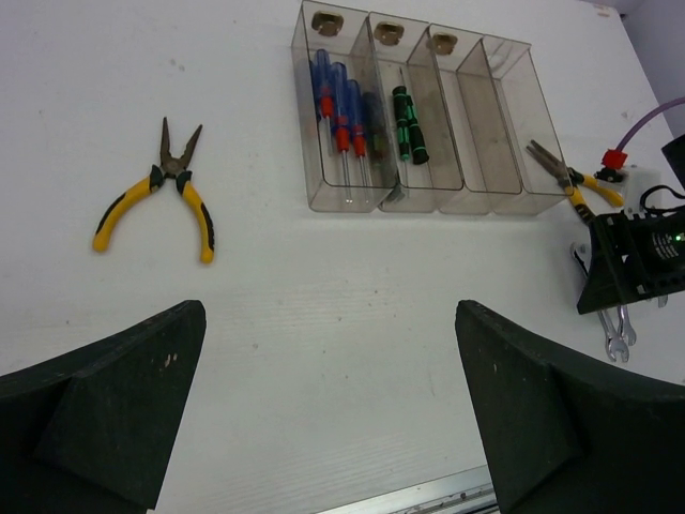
Identify the one closer to the camera: the spot at pixel (162, 341) or the spot at pixel (249, 268). The spot at pixel (162, 341).
I'd like to know the distance between the spot at pixel (249, 268) and the spot at pixel (162, 341). Measure in cm. No need to be exact. 28 cm.
Which object lies further away from the lens, the spot at pixel (610, 81) or the spot at pixel (258, 287)? The spot at pixel (610, 81).
What is the distance between the spot at pixel (610, 81) and the spot at pixel (258, 287), measured point to point (cm)? No need to be exact. 69 cm.
Quick sanity check: the spot at pixel (282, 111) more than 30 cm out from the camera? Yep.
what is distance between the spot at pixel (282, 111) and the spot at pixel (262, 217)
Measure in cm. No need to be exact. 13 cm.
Estimate the distance from the camera to the spot at pixel (262, 217). Measure in cm. No need to be exact. 42 cm.
What's the z-distance of the spot at pixel (288, 275) from the camera (cm)? No need to be exact. 40 cm.
